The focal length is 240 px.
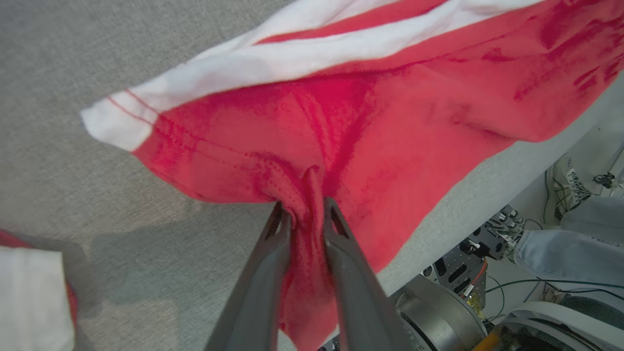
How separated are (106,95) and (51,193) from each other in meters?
0.053

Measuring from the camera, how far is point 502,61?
16.4 cm

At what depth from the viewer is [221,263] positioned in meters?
0.146

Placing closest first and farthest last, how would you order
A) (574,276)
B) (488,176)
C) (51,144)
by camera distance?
(51,144), (488,176), (574,276)

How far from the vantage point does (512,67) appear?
0.168m

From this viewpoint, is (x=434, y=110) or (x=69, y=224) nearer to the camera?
(x=69, y=224)

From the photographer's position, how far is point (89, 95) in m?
0.107

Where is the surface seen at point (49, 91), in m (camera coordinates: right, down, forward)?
(-0.118, -0.043, 0.101)

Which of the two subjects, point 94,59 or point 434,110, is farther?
point 434,110

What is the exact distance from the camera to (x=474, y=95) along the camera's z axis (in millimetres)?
155

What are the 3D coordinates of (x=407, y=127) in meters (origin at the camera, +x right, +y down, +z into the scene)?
(0.060, -0.037, 0.150)

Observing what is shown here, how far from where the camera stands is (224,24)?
12.4 cm

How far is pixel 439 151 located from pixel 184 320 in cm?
20.3

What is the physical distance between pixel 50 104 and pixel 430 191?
22.2cm

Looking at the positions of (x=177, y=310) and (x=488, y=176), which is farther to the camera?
(x=488, y=176)

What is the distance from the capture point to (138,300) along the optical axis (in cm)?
13.1

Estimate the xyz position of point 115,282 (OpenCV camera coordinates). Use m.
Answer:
(-0.105, 0.052, 0.124)

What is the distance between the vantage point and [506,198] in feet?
0.841

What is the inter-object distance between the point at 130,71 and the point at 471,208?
291mm

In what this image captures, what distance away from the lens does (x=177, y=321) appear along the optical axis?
143mm

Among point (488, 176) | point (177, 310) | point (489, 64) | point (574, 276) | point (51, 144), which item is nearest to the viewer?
point (51, 144)

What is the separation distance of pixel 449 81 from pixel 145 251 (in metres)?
0.206

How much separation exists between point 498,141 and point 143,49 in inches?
9.55
